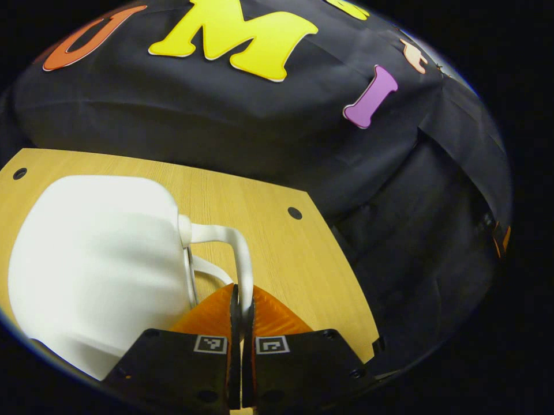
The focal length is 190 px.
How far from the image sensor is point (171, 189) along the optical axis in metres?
0.37

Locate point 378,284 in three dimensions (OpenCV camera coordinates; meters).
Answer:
(0.514, 0.413, 0.724)

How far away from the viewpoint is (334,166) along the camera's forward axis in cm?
63.3

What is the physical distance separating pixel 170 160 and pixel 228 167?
171mm

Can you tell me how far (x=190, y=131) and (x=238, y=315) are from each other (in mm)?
448

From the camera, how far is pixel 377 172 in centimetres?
66.5

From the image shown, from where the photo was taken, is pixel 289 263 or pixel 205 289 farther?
pixel 289 263

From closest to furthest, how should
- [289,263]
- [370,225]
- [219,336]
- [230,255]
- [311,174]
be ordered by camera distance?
[219,336] → [230,255] → [289,263] → [311,174] → [370,225]

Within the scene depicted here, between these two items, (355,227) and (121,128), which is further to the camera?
(355,227)

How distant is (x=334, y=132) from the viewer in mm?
519

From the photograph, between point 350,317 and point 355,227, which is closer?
point 350,317

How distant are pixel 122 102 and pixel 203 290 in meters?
0.49

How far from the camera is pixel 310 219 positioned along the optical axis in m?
0.57

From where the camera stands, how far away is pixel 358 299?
41.5 centimetres

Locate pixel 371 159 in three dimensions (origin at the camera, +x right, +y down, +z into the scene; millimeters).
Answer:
(379, -212, 634)

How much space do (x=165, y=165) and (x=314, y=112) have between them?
0.45 metres

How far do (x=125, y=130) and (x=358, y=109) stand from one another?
0.66 m

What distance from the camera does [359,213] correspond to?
2.525 feet

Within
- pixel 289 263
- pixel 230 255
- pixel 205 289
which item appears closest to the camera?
pixel 205 289

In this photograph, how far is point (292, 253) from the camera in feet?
1.39

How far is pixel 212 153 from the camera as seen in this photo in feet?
1.49

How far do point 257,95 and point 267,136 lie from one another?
135 mm

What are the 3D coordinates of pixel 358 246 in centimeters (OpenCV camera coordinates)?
(39.9, 21.1, 80.9)
